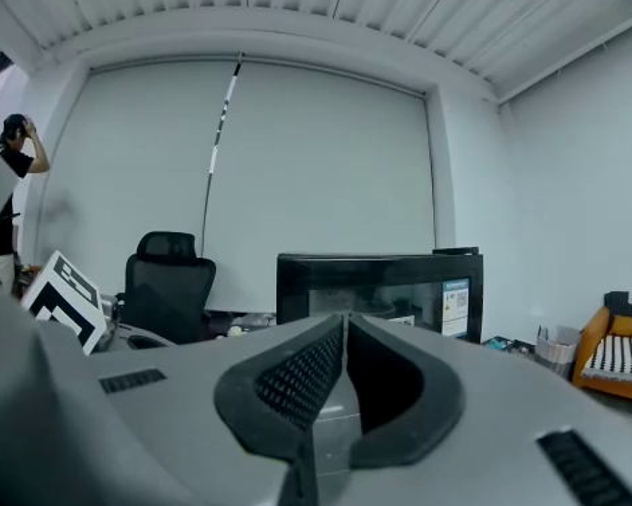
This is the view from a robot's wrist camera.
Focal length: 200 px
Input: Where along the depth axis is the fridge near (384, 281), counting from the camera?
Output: That's 12.1 in.
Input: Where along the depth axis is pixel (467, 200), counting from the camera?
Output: That's 50.4 in.
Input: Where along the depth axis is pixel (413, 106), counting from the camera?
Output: That's 55.9 in.
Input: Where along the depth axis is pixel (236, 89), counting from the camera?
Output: That's 49.1 in.
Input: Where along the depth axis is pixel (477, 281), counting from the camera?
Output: That's 12.7 in.
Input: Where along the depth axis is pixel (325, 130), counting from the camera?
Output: That's 52.7 in.
